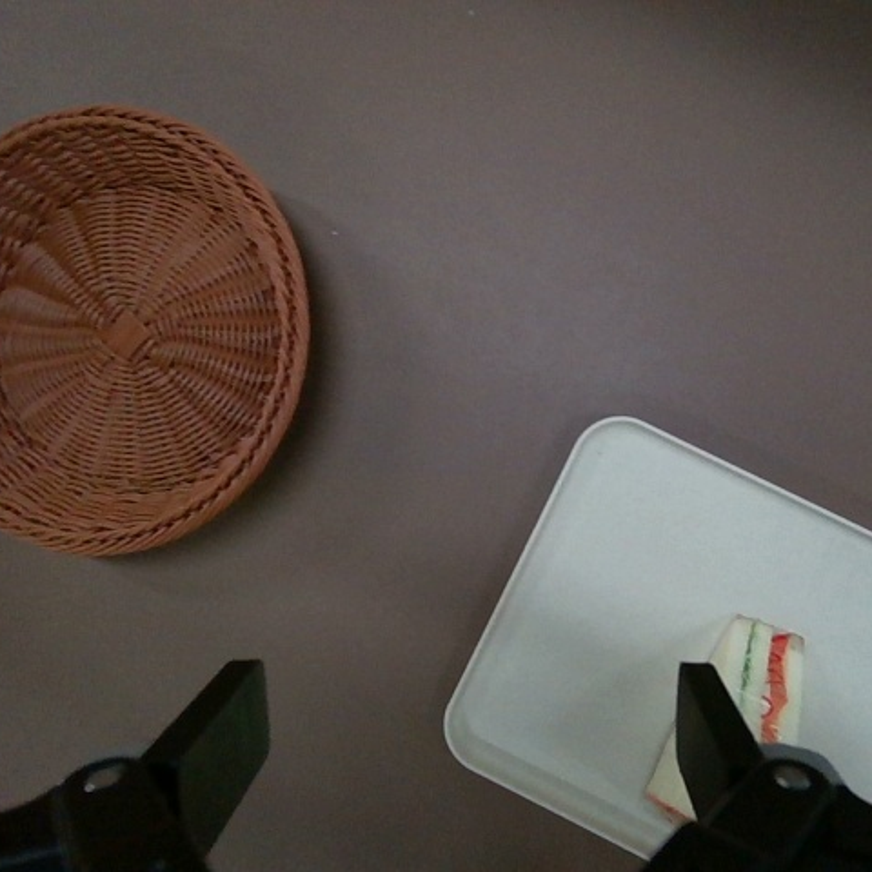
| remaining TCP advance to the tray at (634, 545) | 31.1 cm. |
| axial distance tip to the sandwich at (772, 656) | 27.5 cm. |
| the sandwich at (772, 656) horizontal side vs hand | Right. |
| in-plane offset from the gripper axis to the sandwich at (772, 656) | Right 17.2 cm and down 13.3 cm. |
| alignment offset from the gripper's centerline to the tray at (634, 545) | Right 8.6 cm and down 6.9 cm. |
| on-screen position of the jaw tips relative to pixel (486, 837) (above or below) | Above. |
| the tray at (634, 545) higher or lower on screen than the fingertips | Higher. |
